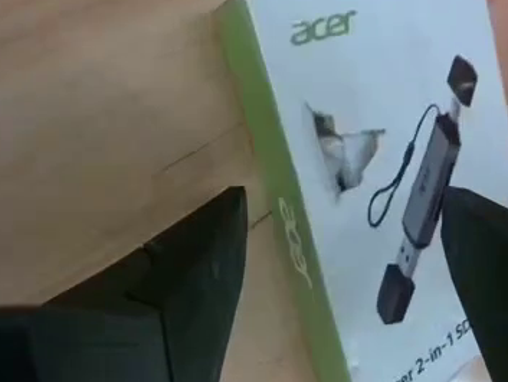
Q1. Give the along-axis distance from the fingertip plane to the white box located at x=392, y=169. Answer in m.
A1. About 0.015 m, forward only.

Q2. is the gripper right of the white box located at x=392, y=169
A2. Nope.

